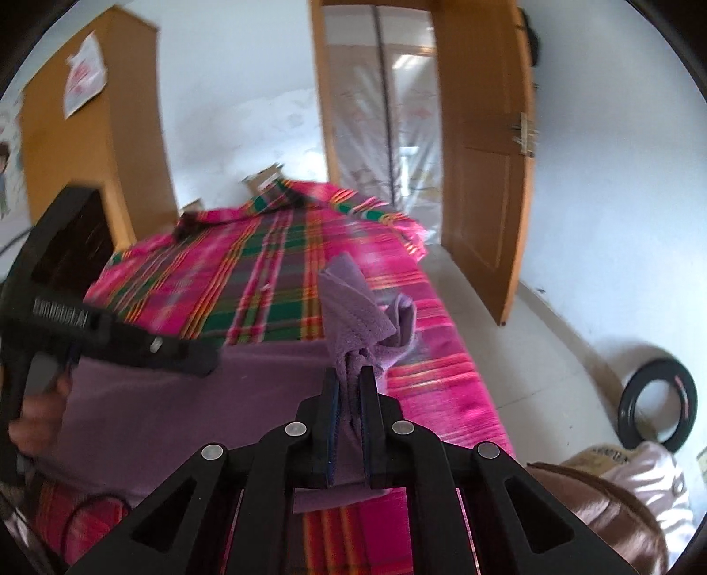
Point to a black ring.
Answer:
(658, 398)

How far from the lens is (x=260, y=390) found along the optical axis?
17.6 centimetres

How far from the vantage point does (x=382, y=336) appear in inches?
5.41

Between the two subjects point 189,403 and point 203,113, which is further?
point 203,113

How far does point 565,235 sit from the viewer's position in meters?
0.952

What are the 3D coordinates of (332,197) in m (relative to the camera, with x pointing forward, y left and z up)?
(0.571, 0.044, 0.235)

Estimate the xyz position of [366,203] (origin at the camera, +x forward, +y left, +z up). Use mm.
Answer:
(550, -31, 213)

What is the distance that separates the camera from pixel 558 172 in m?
0.870

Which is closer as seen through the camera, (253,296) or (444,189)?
(253,296)

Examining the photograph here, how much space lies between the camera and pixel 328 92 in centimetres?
117.5

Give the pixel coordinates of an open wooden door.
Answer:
(481, 177)

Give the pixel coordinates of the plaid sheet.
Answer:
[274, 266]

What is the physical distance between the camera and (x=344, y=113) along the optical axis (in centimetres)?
147.0

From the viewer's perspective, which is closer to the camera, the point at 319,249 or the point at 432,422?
the point at 432,422

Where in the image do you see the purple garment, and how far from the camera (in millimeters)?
[354, 305], 152 millimeters

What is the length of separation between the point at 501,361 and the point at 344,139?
1590 mm

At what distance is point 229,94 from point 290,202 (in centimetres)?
117.3

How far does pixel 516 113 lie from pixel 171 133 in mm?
1784

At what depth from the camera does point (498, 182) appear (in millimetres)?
1038

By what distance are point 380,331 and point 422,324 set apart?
0.115 m

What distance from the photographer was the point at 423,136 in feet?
5.347

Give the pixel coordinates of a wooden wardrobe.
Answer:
[89,155]
